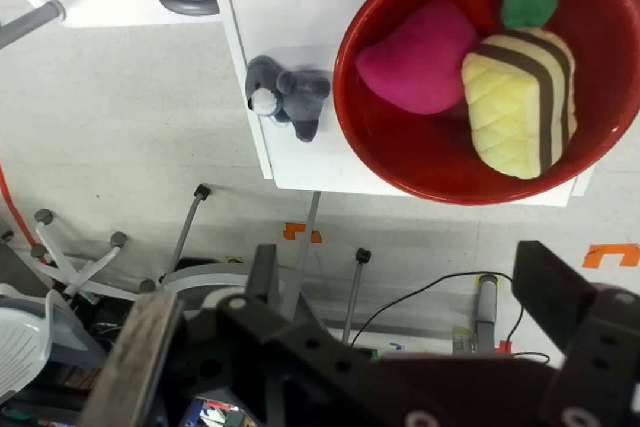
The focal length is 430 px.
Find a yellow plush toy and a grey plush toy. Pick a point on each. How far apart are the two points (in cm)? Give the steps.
Yellow plush toy: at (518, 67), depth ≈ 21.4 cm
Grey plush toy: at (287, 93), depth ≈ 29.0 cm
Gap across the image ≈ 12.0 cm
Depth gap = 29.0 - 21.4 = 7.6 cm
Straight-line distance = √(gap across the image² + depth gap²) = √(12.0² + 7.6²) = 14.2 cm
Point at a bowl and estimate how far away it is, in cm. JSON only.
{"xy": [413, 147], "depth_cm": 29.3}
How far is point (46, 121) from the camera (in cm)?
159.0
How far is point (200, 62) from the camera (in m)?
1.268
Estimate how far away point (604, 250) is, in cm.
138.0
